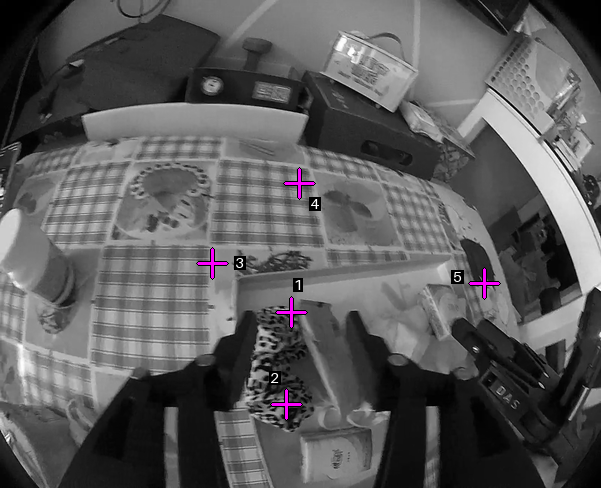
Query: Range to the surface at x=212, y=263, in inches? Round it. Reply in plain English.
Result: From where the picture was taken, the surface at x=212, y=263 is about 8 inches away.
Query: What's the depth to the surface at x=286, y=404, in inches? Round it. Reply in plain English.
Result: The depth of the surface at x=286, y=404 is 5 inches.
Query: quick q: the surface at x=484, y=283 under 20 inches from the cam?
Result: Yes
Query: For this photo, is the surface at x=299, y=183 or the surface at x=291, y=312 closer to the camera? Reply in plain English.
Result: Checking the surface at x=299, y=183 against the surface at x=291, y=312, the one with less depth is the surface at x=291, y=312.
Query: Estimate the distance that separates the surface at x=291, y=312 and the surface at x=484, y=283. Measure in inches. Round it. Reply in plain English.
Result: The segment joining the surface at x=291, y=312 and the surface at x=484, y=283 has a length of 15 inches.
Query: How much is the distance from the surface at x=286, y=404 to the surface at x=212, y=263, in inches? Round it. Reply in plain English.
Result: A straight line from the surface at x=286, y=404 to the surface at x=212, y=263 would be 6 inches long.
